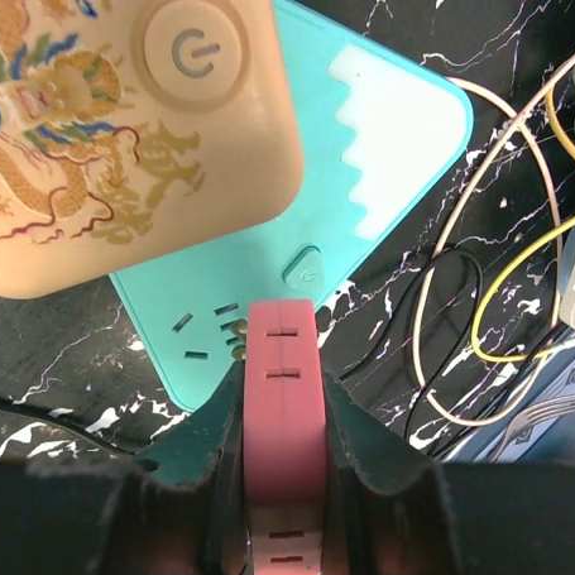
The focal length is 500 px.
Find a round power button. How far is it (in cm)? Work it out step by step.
Pixel: (192, 41)
Edges: (144, 53), (243, 53)
Span in the image = 243 − 144 = 99 px
Actual span ≈ 1.3 cm
Depth = focal length × actual span ÷ span in the image = 500 × 1.3 ÷ 99 = 6.6 cm
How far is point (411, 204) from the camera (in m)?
0.155
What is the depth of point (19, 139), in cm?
6.5
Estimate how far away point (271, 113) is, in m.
0.073
